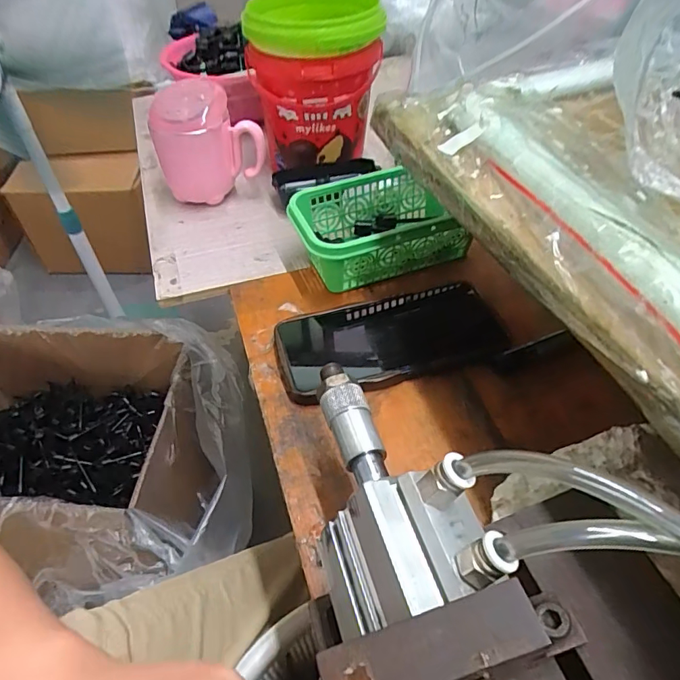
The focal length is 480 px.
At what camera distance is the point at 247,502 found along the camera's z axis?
622 millimetres

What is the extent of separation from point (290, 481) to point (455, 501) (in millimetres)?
130

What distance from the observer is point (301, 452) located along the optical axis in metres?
0.305

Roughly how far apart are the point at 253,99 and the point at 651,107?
1.492ft

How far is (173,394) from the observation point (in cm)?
66.8

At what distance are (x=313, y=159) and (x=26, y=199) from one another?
135.0cm

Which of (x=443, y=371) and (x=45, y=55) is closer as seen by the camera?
(x=443, y=371)

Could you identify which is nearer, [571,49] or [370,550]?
[370,550]

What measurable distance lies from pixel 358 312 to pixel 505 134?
19.5 centimetres

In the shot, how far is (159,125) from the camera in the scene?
458mm

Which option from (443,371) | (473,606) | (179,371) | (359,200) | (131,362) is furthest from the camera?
(131,362)

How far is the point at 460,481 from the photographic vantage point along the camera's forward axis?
17.9cm

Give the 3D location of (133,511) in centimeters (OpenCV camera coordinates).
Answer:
(-25.0, 20.7, 54.6)

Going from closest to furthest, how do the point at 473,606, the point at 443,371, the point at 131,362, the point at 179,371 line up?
the point at 473,606 → the point at 443,371 → the point at 179,371 → the point at 131,362

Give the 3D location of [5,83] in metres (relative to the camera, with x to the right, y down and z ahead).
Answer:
(-0.575, -0.439, 0.803)

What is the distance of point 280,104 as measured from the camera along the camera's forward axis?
1.612 feet

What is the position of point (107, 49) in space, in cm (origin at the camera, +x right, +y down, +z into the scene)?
(-73.0, -90.1, 148.5)

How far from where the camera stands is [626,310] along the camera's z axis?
0.183 metres

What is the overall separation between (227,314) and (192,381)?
0.735 m

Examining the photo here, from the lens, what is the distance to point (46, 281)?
1.545 metres

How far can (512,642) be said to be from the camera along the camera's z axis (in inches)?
5.52

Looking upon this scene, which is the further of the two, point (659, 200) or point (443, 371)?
point (443, 371)

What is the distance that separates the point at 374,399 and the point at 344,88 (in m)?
0.313
